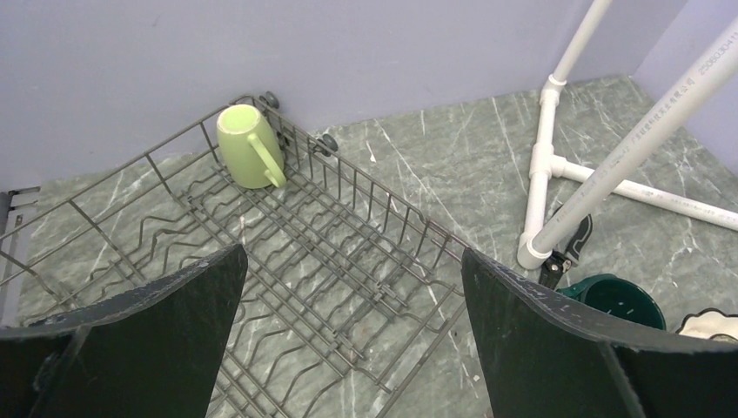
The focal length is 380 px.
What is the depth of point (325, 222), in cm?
54.9
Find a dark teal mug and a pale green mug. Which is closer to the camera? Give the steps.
Dark teal mug: pixel (608, 293), depth ≈ 44.5 cm
Pale green mug: pixel (247, 139), depth ≈ 49.3 cm
Comparison: 44.5 < 49.3
Answer: dark teal mug
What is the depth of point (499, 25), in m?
0.601
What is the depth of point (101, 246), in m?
0.508
